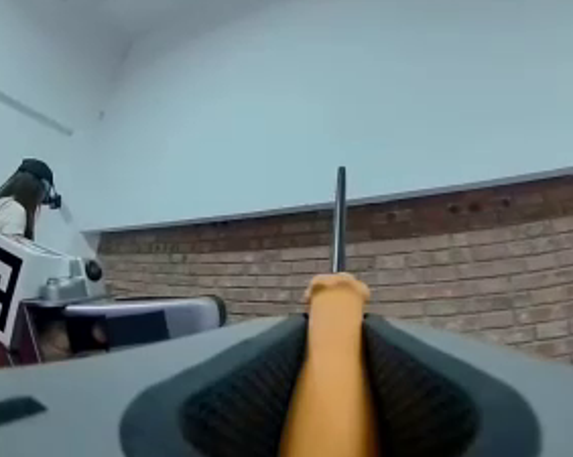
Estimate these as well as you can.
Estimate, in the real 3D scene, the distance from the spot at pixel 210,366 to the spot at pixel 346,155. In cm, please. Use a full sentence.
From the spot at pixel 210,366 to the spot at pixel 346,155 it is 113.8 cm.
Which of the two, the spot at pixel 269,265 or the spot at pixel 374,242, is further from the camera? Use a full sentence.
Of the spot at pixel 269,265 and the spot at pixel 374,242, the one with the larger depth is the spot at pixel 269,265.
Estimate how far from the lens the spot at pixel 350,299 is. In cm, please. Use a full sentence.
Relative to the camera, the spot at pixel 350,299 sits at a depth of 11.0 cm.
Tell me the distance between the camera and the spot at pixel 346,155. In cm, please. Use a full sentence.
The distance from the camera to the spot at pixel 346,155 comes out to 114.4 cm.
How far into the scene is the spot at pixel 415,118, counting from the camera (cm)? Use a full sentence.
The distance between the lens and the spot at pixel 415,118 is 102.5 cm.
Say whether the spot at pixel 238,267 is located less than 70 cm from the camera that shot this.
nope
